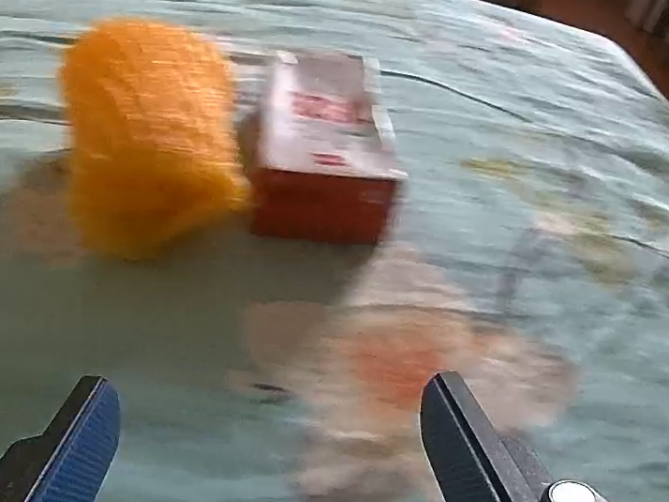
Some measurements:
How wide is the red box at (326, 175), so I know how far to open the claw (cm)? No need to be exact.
5
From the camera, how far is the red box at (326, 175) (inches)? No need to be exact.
7
